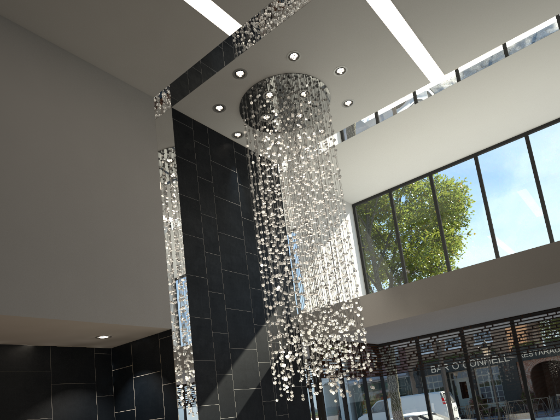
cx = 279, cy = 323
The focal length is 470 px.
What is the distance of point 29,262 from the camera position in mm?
4481

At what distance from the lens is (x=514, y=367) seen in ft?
26.5

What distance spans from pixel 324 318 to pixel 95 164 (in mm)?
3222

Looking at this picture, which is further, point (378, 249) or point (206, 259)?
point (378, 249)

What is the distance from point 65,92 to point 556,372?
804 centimetres

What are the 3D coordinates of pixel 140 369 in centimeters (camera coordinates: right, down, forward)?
(-176, 58, 598)

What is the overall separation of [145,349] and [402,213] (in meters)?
6.12

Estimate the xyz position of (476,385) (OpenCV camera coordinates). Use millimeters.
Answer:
(3516, 1112, 8458)

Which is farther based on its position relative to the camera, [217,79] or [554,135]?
[554,135]

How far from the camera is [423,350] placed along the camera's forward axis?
911 cm

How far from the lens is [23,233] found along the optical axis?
4496mm

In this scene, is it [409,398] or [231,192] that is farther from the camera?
[409,398]

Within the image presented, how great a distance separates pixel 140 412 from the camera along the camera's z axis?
19.4 feet

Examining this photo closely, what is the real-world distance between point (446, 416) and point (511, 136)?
5.15 metres

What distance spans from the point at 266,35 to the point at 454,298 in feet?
13.4

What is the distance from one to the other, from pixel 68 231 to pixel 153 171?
1.58 metres

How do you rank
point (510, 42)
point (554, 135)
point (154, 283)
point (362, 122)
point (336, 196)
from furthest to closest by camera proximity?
point (336, 196)
point (554, 135)
point (362, 122)
point (510, 42)
point (154, 283)

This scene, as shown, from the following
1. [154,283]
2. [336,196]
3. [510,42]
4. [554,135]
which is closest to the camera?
[154,283]

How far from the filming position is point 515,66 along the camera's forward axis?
6.53 meters

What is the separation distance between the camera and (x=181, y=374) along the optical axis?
5623mm

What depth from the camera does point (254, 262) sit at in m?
7.19

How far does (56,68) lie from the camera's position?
5170 millimetres

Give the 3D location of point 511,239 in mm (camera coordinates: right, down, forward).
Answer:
(4053, -1465, 8273)
